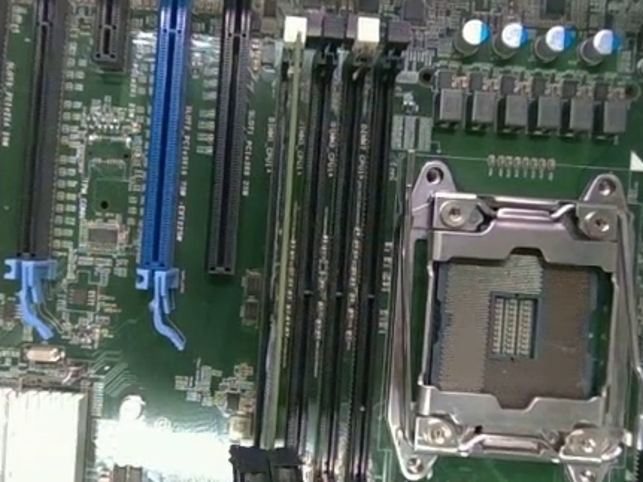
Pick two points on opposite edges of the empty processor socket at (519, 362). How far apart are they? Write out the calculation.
Physical size ≈ 8.3 cm
Edges: (513, 458), (532, 199)
Size in the image = √((532 − 513)² + (458 − 199)²) = 260 px
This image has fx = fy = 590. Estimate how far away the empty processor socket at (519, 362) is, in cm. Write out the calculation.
Depth = focal length × physical size / size in the image = 590 × 8.3 / 260 = 18.8 cm
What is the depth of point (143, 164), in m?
0.194
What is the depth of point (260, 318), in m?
0.192
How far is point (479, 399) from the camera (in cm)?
18.6
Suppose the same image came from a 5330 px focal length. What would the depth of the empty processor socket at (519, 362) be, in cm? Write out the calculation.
Depth = focal length × physical size / size in the image = 5330 × 8.3 / 260 = 170.2 cm
